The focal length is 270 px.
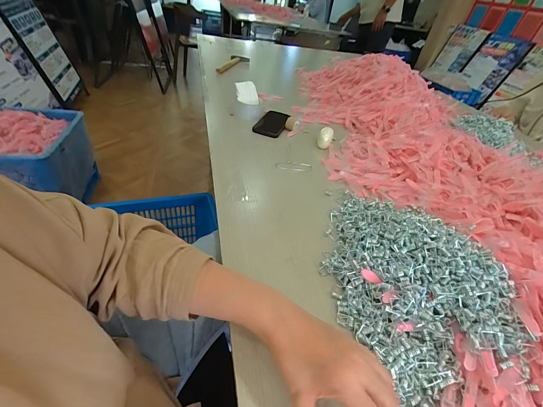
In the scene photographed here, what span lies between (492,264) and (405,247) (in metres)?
0.118

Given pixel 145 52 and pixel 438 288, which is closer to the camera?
pixel 438 288

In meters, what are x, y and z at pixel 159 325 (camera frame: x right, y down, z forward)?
(-0.162, 0.177, 0.394)

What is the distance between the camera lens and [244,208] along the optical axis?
0.487 metres

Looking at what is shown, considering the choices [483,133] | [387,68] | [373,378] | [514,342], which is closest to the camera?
[373,378]

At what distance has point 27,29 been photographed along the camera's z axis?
1562 mm

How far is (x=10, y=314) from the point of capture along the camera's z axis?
17.2 centimetres

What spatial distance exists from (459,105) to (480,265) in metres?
0.912

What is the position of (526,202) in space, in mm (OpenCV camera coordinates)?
(474, -3, 506)

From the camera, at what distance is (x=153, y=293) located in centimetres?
28.7

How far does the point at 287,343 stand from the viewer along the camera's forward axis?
25.3cm

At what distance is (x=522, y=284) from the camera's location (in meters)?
0.368

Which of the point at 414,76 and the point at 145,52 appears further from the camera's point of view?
the point at 145,52

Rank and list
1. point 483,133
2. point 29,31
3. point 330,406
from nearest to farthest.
1. point 330,406
2. point 483,133
3. point 29,31

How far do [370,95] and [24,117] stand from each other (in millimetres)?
1379

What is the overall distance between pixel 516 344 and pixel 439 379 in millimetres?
106

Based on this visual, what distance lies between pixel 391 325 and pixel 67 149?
4.321 feet

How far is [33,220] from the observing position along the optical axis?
0.209 metres

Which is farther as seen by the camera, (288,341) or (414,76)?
(414,76)

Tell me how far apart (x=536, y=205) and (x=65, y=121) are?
159.5cm

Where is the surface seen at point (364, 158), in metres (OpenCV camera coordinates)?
(0.232, -0.113, 0.681)

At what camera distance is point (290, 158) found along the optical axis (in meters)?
0.642

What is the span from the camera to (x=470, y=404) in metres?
0.277
